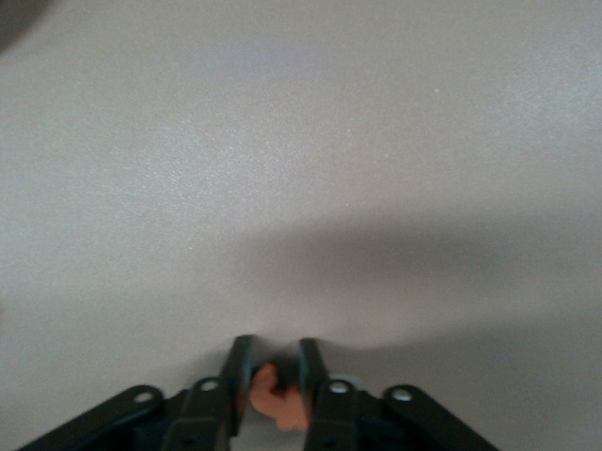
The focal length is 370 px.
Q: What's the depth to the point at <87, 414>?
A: 10.2 cm
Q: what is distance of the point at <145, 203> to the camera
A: 15.8 cm
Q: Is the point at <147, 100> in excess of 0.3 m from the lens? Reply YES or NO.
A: NO
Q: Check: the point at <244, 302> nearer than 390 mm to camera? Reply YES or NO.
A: YES
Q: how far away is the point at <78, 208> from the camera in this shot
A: 16.0 cm
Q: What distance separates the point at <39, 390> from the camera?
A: 16.4 cm
